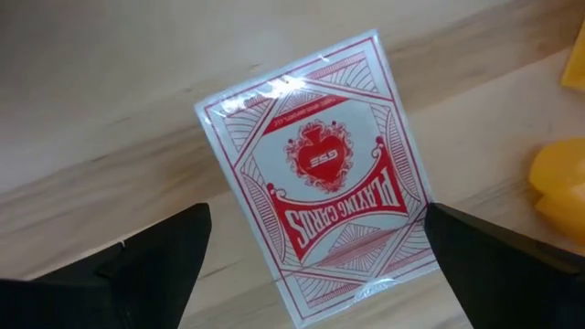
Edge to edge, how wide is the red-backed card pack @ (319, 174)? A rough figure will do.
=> Something like 7 cm.
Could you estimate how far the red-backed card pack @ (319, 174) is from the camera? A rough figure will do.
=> Approximately 12 cm.
